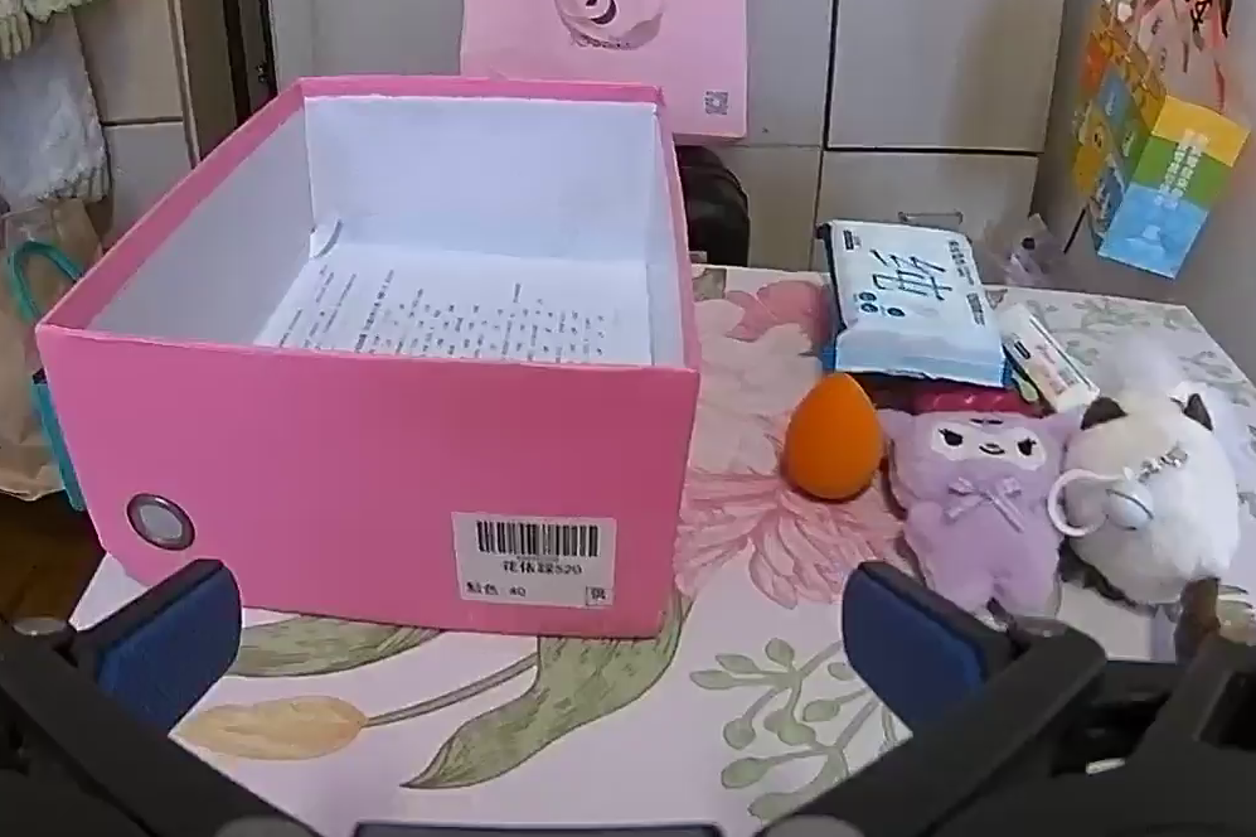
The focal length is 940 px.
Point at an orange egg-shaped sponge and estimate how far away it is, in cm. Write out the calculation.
Position in the image: (832, 461)
Opposite edges: (793, 484), (872, 405)
Size in pixels = sqrt((872 - 793)^2 + (484 - 405)^2) = 112 px
Real size ≈ 4.5 cm
Distance from the camera = focal length * real size / size in pixels = 940 * 4.5 / 112 = 37.8 cm
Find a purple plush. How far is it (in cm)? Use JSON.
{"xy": [971, 478], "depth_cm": 32.6}
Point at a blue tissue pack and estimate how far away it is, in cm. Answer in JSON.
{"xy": [915, 314], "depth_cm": 39.2}
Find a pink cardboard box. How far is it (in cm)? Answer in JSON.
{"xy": [391, 364], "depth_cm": 25.5}
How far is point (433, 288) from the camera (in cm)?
51.6
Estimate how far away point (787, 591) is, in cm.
32.5
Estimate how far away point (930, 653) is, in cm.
10.6
